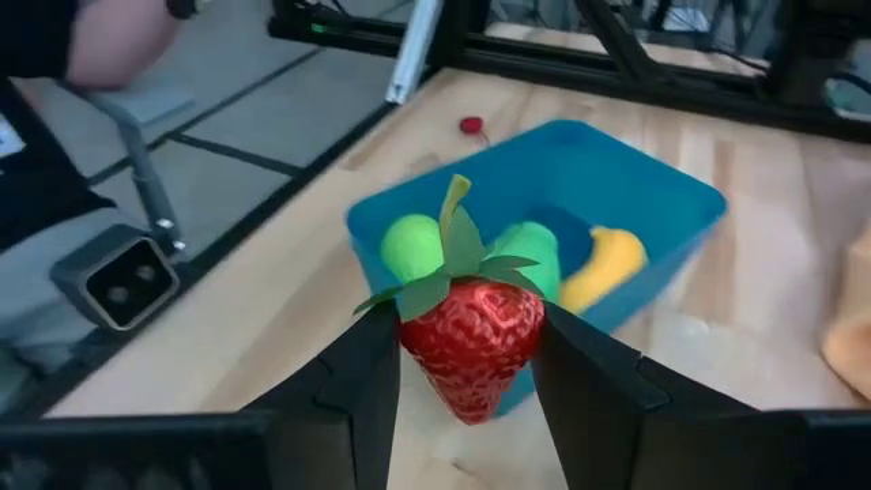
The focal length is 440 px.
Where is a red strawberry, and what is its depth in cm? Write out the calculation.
Location: (470, 340)
Edge pixels: (432, 381), (537, 298)
Size in pixels = sqrt((537 - 432)^2 + (381 - 298)^2) = 134 px
True size ≈ 3.0 cm
Depth = focal length * true size / size in pixels = 440 * 3.0 / 134 = 9.9 cm
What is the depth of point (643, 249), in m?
0.270
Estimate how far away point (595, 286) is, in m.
0.245
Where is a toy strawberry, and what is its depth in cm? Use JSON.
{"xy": [470, 308], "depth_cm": 9.4}
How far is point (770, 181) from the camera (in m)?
0.364
